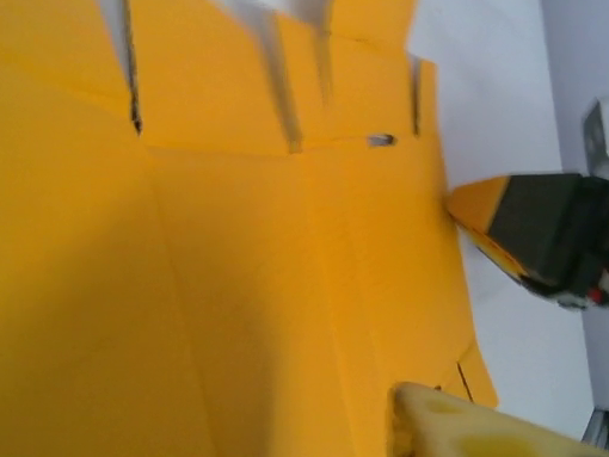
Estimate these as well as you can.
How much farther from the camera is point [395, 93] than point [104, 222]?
Roughly 5.7 inches.

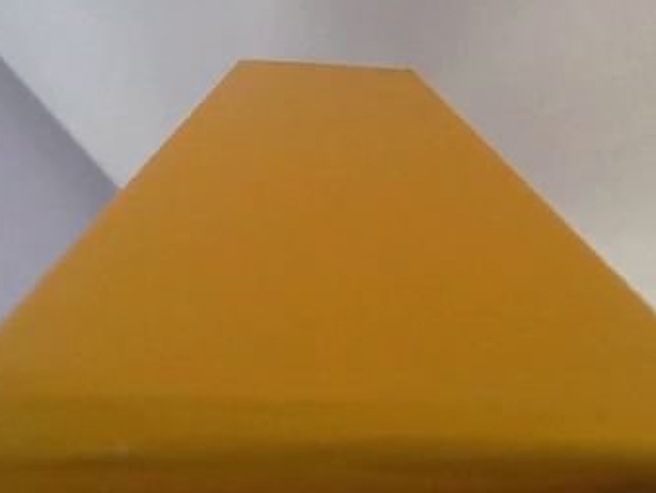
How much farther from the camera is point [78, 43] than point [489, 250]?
Roughly 16.2 inches.

